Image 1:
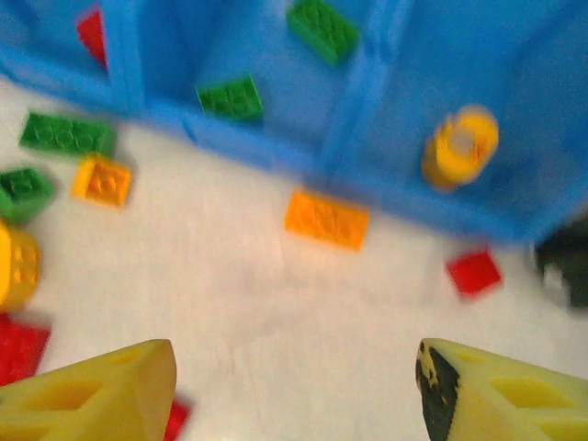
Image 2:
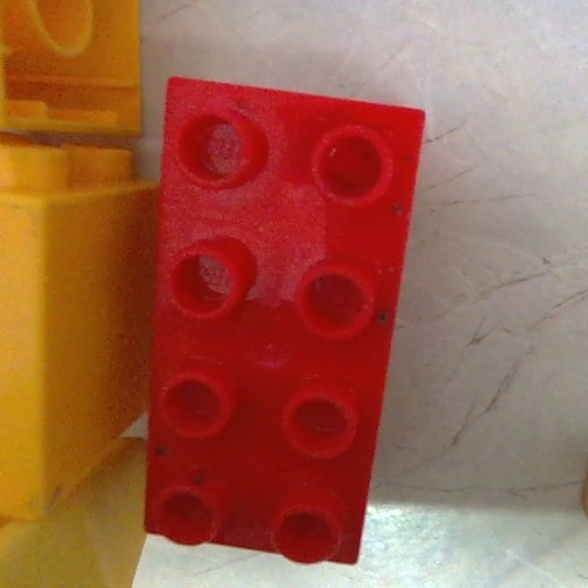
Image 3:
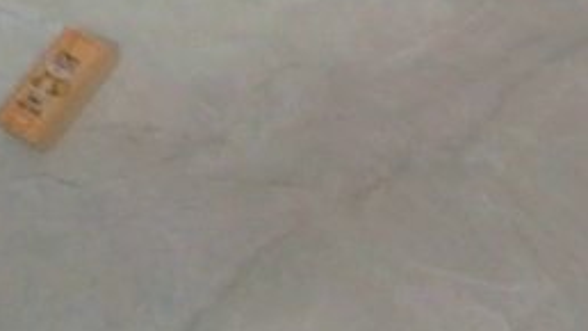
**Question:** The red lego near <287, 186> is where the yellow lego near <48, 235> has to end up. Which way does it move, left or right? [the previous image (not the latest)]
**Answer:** right

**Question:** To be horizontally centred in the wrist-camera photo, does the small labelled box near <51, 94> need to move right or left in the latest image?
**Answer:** right

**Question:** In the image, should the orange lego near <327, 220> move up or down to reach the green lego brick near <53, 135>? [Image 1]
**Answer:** up

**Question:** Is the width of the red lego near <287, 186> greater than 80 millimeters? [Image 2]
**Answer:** no

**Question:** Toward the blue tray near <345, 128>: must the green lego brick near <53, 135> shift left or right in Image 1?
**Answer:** right

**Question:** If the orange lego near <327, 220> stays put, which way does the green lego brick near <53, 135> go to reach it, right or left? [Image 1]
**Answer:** right

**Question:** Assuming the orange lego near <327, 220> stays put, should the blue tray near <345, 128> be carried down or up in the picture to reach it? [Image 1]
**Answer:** down

